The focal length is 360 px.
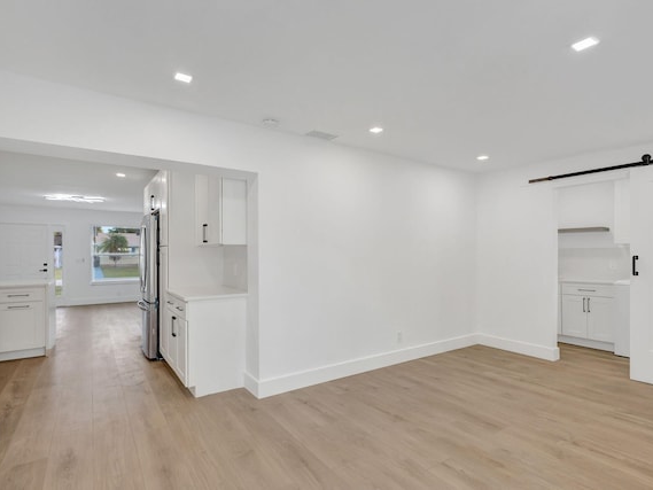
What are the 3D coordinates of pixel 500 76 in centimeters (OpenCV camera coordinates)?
(114, -110, 238)

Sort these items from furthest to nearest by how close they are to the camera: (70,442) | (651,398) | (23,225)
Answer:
1. (23,225)
2. (651,398)
3. (70,442)

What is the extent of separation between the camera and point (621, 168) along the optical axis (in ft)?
12.9

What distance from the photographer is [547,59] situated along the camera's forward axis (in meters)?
2.16

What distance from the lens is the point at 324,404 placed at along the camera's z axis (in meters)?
3.21

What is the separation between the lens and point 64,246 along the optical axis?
940 cm

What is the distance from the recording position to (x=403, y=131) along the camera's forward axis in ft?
11.5

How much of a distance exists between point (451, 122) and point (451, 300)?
2.61 m

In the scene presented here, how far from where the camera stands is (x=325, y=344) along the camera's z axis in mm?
3797

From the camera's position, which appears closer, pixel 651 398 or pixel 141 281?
pixel 651 398

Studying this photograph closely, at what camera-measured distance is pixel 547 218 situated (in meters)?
4.55

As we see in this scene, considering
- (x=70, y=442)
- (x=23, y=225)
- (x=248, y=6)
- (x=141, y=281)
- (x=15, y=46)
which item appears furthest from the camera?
(x=23, y=225)

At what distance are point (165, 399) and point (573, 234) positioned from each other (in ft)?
19.3

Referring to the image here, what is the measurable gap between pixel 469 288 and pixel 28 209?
33.5 feet

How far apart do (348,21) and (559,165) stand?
12.5 ft

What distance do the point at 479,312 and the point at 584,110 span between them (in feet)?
10.3

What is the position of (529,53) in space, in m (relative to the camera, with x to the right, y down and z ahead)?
(1.17, -1.10, 2.10)

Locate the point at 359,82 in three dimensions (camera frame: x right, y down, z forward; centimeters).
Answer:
(23, -111, 249)

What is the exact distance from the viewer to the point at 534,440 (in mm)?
2611

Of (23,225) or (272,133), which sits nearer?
(272,133)

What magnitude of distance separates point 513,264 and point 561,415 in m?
2.31

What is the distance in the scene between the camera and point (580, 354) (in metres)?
4.77

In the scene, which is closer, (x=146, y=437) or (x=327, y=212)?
(x=146, y=437)
